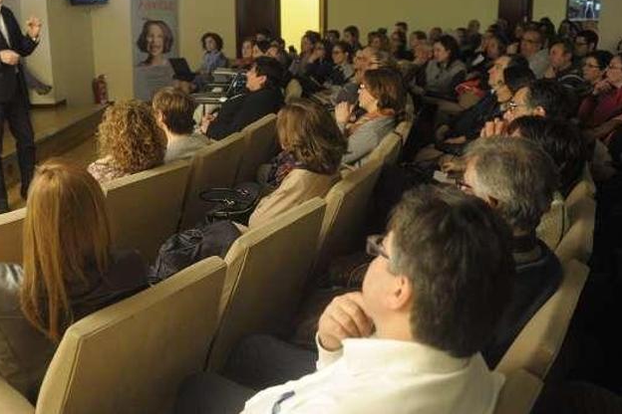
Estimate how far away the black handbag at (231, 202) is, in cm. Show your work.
Opposite edges: (202, 199), (262, 188)
Real size ≈ 26.6 cm
Apparent size = √((262 - 202)² + (199 - 188)²) = 61 px
Focal length ≈ 690 px
Distance = focal length × real size / apparent size = 690 × 26.6 / 61 = 300.9 cm
